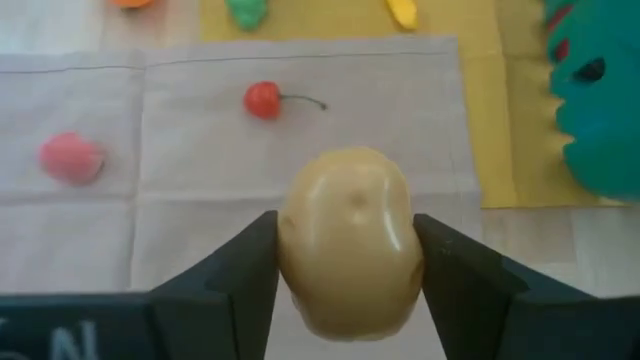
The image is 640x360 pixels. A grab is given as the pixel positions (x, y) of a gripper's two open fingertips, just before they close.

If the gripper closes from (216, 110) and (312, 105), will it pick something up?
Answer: Yes

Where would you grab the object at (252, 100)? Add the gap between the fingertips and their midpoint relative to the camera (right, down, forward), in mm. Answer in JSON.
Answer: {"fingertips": [[232, 115], [296, 97]], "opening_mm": 47, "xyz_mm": [-38, -50, 228]}

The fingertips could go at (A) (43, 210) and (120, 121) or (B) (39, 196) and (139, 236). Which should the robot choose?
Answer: A

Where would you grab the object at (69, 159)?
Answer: [[62, 199], [104, 129]]

